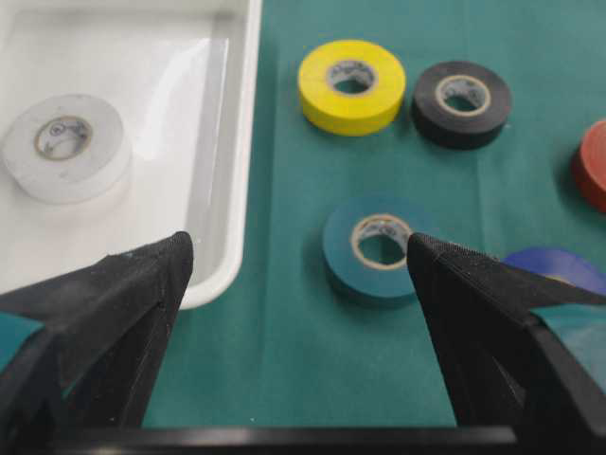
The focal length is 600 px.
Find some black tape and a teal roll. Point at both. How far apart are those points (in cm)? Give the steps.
Black tape: pixel (459, 128), depth ≈ 39.6 cm
Teal roll: pixel (375, 283), depth ≈ 33.5 cm
Difference across the image ≈ 11.5 cm
Depth difference = 39.6 − 33.5 = 6.1 cm
Distance = √(difference across the image² + depth difference²) = √(11.5² + 6.1²) = 13.0 cm
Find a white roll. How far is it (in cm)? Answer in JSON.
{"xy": [66, 149], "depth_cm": 40.0}
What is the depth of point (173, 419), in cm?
31.6
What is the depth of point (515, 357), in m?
0.10
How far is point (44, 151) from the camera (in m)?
0.38
